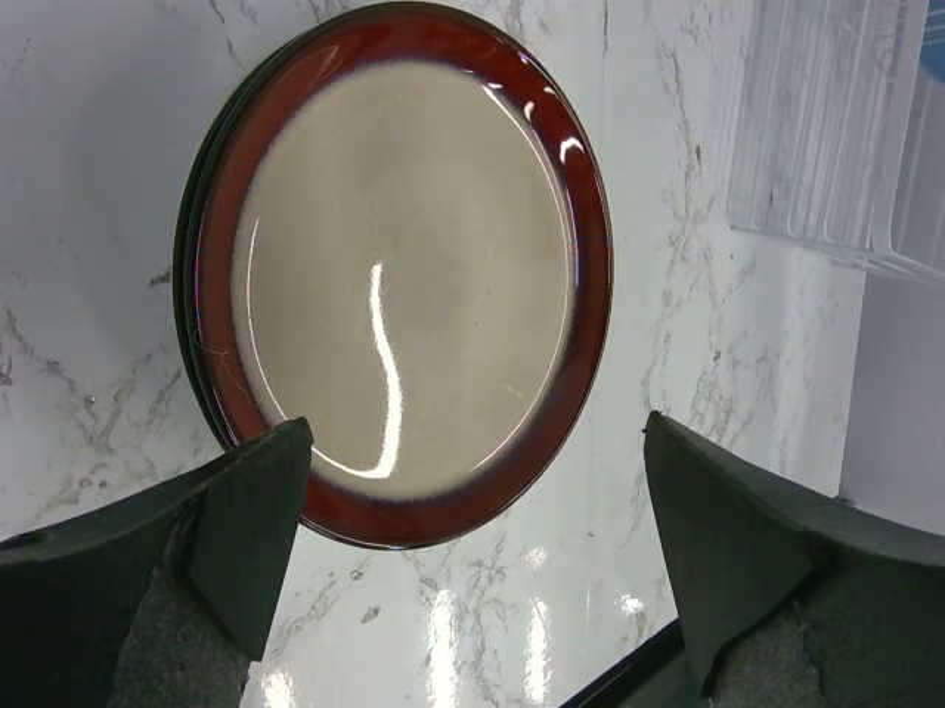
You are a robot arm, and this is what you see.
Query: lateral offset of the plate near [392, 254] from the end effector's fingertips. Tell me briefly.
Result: Estimate: 3.4 cm left.
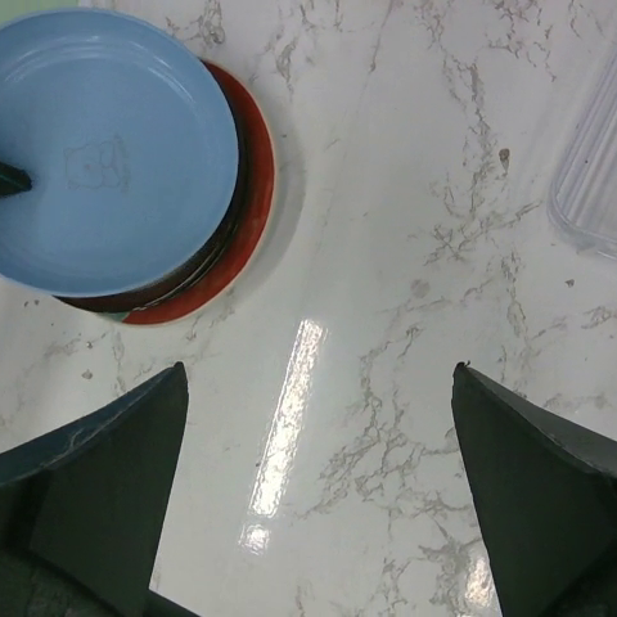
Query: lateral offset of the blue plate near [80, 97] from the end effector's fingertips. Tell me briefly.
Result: Estimate: 17.2 cm left.
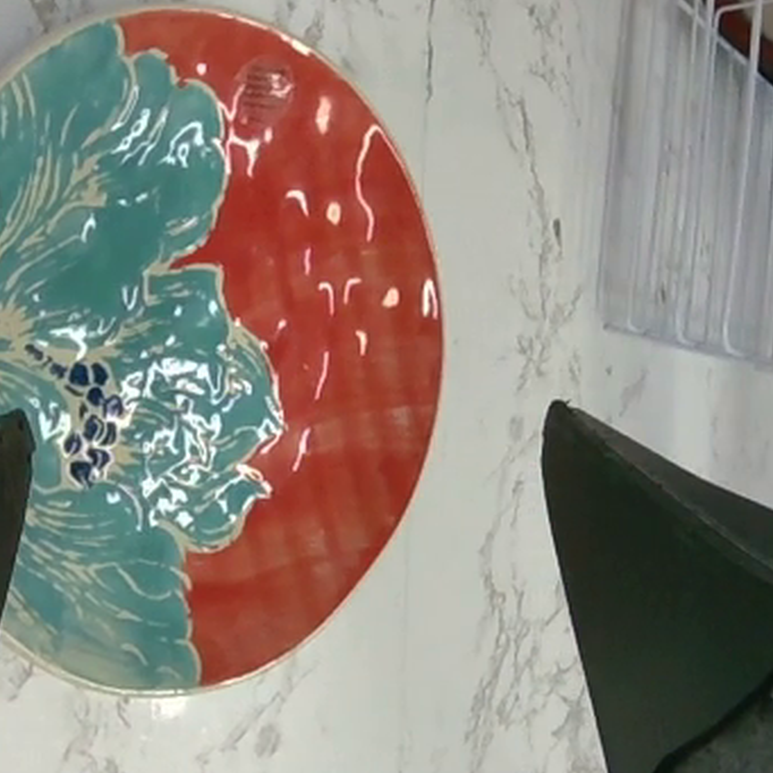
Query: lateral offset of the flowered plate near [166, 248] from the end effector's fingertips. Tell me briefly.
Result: Estimate: 3.8 cm left.
